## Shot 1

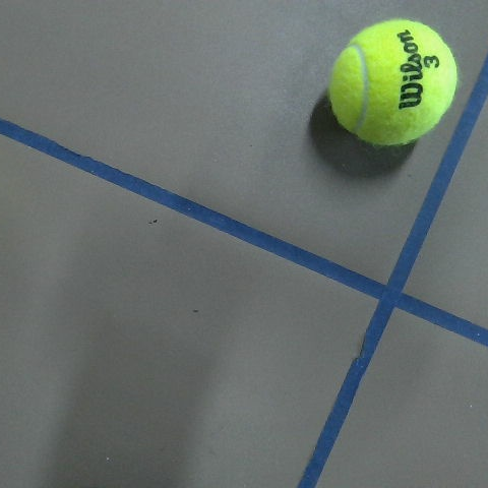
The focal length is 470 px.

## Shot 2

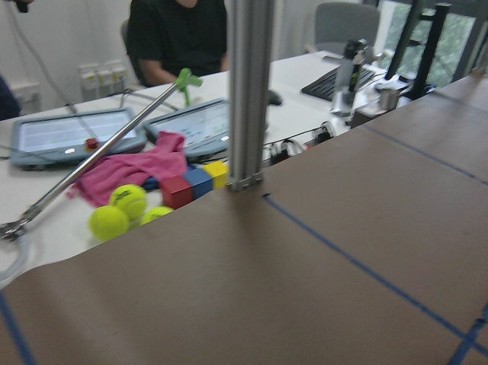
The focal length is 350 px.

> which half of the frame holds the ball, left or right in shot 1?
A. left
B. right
B
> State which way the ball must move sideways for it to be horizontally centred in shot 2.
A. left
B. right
B
